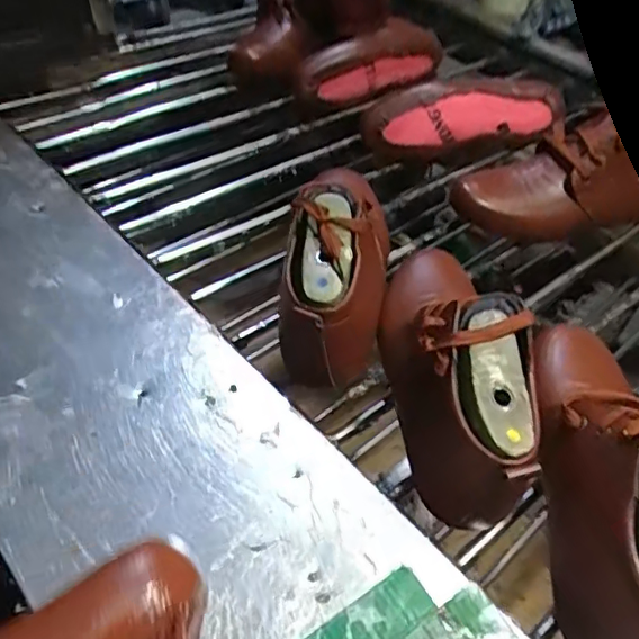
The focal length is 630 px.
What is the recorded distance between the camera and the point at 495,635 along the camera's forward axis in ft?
1.18

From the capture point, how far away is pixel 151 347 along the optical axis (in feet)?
1.66

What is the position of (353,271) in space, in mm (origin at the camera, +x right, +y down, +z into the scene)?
(27, -38, 498)

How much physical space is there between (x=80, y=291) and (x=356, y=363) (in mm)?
248

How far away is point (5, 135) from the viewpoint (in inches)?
26.34

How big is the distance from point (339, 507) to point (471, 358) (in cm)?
13.6

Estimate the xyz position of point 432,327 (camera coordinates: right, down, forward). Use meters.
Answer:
(0.081, 0.006, 0.447)

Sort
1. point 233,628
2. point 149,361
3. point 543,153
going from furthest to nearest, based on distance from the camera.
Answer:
point 543,153 > point 149,361 > point 233,628

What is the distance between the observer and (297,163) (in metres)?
0.83

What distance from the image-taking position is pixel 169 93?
0.82 m

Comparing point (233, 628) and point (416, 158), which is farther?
point (416, 158)

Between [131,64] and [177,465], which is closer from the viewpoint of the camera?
[177,465]

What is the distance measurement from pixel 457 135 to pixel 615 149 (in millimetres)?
199

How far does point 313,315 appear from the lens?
1.522ft

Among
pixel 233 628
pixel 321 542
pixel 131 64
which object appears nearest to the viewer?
pixel 233 628

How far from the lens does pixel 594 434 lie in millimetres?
415

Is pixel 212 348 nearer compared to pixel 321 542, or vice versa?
pixel 321 542

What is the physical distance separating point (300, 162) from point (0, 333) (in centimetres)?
44.7

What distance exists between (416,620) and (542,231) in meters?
0.50

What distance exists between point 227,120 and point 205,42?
128 mm

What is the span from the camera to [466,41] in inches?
40.03

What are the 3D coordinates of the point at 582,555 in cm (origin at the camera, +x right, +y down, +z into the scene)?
(16.7, 14.9, 39.7)

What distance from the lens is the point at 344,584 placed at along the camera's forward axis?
0.38 m
